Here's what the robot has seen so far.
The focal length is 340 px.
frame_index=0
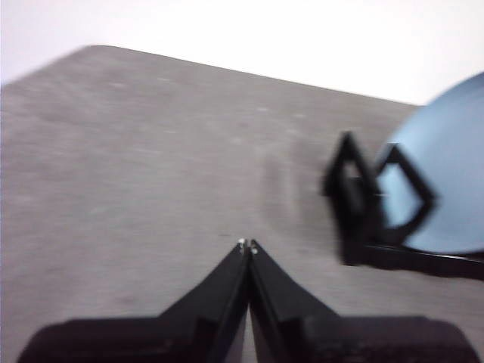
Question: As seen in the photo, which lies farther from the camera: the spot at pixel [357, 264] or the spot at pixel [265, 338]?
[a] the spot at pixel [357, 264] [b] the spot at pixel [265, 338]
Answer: a

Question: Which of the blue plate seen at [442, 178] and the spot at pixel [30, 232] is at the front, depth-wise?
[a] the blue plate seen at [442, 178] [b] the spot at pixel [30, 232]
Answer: b

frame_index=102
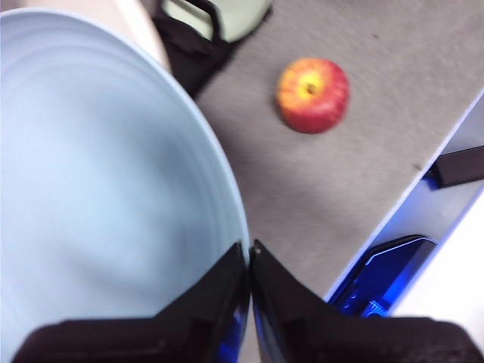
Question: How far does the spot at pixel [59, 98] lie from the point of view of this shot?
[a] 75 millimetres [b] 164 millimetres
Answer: b

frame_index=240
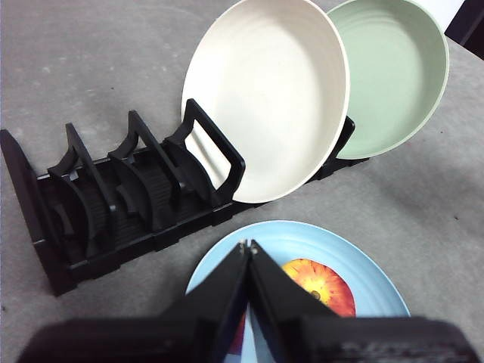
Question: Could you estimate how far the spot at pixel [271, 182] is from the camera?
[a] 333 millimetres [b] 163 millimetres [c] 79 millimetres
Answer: a

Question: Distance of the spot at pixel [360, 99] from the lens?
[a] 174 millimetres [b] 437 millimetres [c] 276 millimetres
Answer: b

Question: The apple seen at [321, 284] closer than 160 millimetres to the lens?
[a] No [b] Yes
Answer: a

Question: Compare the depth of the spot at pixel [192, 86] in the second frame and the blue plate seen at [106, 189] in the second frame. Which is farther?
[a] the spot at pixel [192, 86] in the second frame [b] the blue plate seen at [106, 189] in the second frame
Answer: a

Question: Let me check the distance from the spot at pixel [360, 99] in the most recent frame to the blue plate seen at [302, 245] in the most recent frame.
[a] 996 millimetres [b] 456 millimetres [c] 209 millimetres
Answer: c

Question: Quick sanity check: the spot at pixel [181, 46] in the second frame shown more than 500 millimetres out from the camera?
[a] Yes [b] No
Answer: b

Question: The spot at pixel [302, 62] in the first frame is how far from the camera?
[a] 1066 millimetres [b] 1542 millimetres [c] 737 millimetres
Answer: c

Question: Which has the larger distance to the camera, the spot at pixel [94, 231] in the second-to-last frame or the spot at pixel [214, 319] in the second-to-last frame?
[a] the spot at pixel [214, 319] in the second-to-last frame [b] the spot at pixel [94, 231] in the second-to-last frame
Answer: b

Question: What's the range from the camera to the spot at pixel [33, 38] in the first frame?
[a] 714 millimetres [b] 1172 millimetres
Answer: a

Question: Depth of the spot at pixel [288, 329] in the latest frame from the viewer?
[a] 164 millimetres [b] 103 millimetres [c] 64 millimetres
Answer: c

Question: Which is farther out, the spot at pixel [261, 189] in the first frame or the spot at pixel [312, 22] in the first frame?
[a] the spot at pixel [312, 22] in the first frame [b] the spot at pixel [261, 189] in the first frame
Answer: a

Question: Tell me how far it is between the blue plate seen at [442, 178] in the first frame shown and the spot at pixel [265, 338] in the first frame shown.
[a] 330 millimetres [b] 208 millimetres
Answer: a

